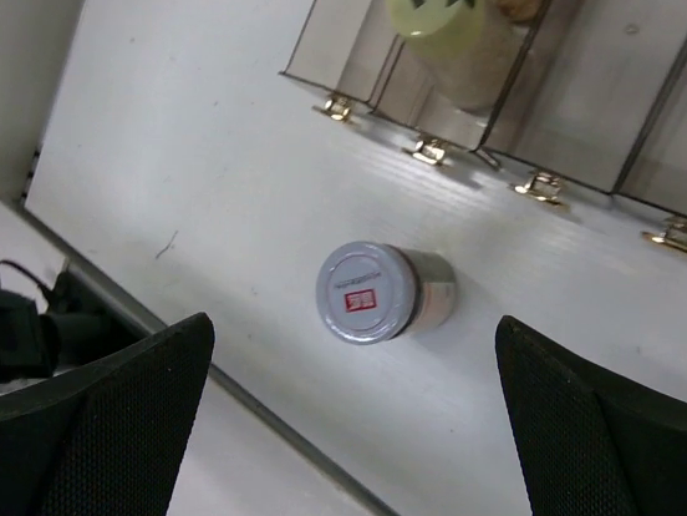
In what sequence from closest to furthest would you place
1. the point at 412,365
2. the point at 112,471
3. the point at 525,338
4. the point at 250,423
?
the point at 112,471 → the point at 525,338 → the point at 412,365 → the point at 250,423

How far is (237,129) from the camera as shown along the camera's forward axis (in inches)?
18.41

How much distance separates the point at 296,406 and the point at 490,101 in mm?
289

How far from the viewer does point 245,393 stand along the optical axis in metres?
0.45

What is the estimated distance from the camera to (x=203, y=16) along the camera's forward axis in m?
0.50

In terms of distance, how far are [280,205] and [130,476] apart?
34.9 cm

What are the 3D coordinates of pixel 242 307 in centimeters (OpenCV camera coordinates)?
(-9.3, 4.5, 45.6)

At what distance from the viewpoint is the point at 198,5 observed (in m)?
0.50

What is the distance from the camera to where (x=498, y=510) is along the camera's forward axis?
13.03 inches

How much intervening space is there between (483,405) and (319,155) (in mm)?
240

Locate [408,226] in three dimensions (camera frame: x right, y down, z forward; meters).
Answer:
(0.051, -0.024, 0.375)

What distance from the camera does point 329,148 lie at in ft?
1.36

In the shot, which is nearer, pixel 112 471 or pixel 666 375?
pixel 112 471

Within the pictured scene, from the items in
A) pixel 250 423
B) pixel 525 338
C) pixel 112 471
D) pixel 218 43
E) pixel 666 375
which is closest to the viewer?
pixel 112 471

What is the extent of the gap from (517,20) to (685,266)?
198mm

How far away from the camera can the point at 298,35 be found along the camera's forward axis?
43.6 cm

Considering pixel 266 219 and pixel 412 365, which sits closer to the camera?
pixel 412 365

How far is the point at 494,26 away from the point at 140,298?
16.95 inches

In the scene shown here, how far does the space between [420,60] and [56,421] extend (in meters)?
0.27

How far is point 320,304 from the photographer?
301 millimetres

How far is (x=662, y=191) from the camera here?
0.29m

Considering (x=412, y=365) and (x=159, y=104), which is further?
(x=159, y=104)

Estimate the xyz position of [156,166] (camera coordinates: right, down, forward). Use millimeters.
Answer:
(-196, -96, 523)
